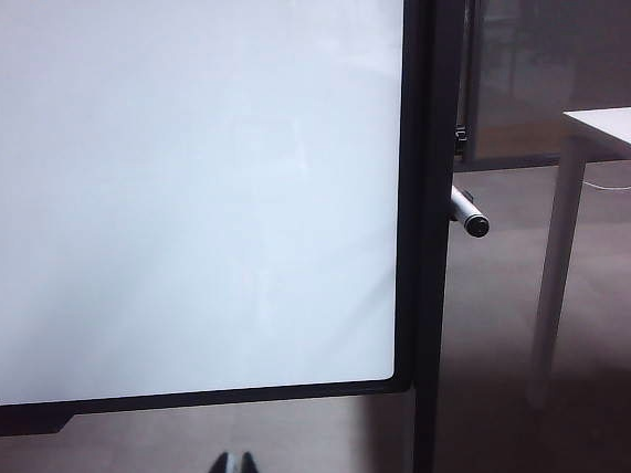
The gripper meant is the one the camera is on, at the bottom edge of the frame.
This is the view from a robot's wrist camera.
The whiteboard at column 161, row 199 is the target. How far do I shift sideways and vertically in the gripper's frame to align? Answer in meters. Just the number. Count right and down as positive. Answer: -0.094, 0.084
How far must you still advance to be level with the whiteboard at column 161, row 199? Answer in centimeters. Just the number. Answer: 30.3
